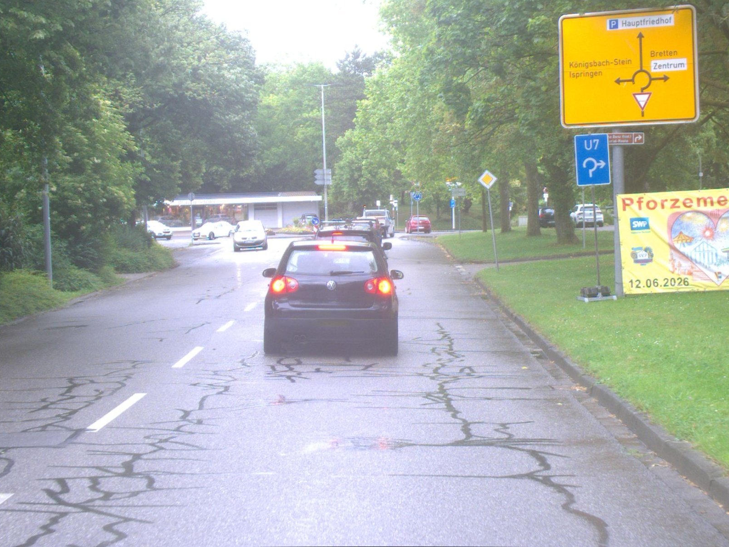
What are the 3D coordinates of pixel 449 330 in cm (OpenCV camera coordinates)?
(134, 89, 2448)

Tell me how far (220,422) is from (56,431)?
136 centimetres

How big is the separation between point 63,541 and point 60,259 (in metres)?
31.2

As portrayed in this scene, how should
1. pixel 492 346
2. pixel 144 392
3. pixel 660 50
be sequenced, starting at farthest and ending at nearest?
pixel 660 50, pixel 492 346, pixel 144 392

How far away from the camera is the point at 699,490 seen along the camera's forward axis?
9756 millimetres

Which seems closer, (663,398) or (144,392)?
(663,398)

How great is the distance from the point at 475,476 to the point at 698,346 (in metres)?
7.69

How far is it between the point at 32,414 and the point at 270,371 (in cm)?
434

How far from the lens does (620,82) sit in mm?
27728

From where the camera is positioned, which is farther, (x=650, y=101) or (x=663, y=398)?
(x=650, y=101)

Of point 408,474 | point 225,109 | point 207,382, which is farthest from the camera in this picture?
point 225,109

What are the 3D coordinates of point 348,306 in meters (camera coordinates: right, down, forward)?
(-0.20, 0.40, 19.38)

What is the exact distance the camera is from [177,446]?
1166 cm

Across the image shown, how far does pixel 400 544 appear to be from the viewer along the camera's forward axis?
317 inches

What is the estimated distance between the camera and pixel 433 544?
803 centimetres

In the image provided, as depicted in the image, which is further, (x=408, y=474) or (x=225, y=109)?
(x=225, y=109)

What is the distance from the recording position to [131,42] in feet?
77.6

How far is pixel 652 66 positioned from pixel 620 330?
8102 millimetres

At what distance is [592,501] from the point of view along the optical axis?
9378 mm

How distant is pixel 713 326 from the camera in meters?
20.6

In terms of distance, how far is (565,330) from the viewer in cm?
2163

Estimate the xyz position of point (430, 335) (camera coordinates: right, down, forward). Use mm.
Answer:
(998, 931, 23467)

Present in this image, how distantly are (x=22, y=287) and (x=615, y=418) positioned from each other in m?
22.3
